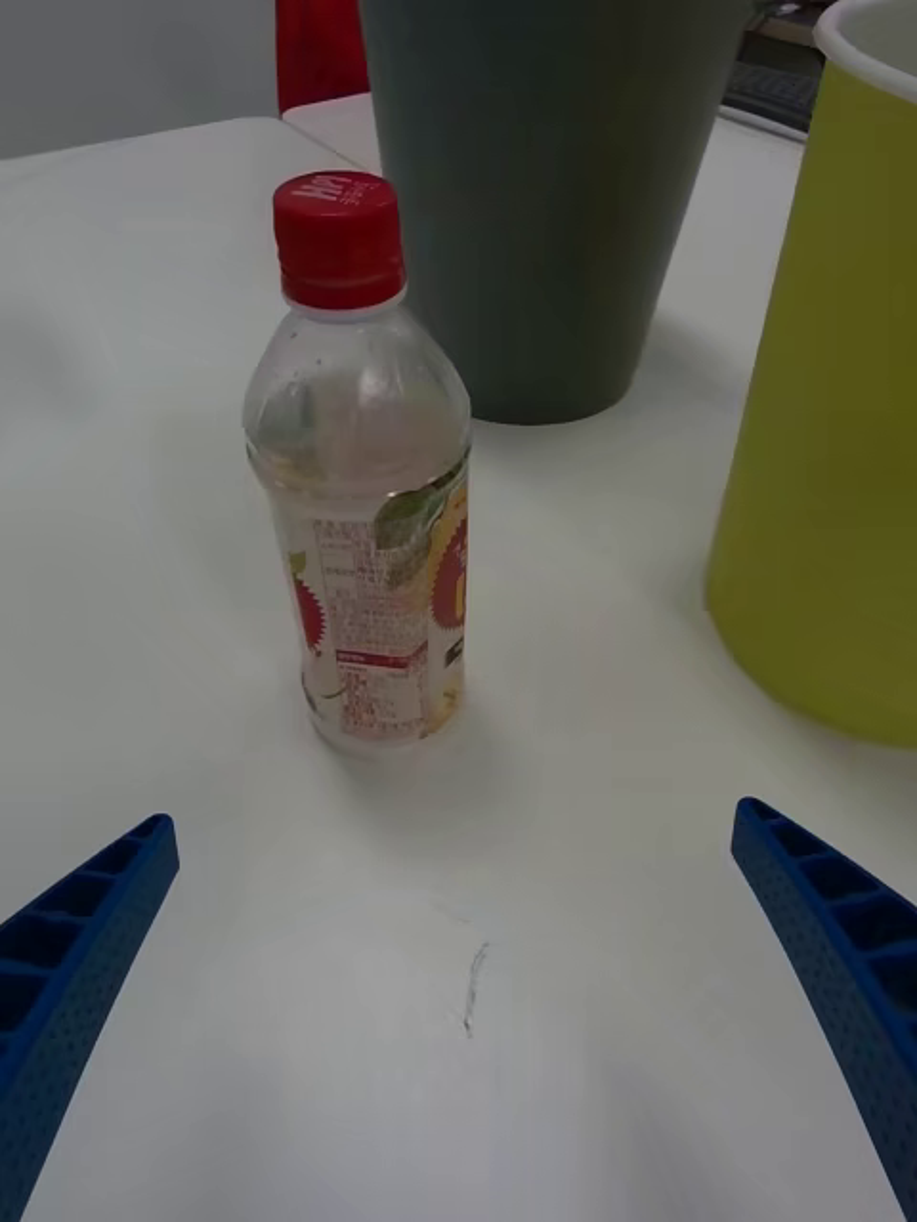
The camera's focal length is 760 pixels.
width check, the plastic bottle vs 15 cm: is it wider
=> No
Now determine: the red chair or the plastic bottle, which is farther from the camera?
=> The red chair
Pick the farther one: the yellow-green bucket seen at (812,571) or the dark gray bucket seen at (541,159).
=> The dark gray bucket
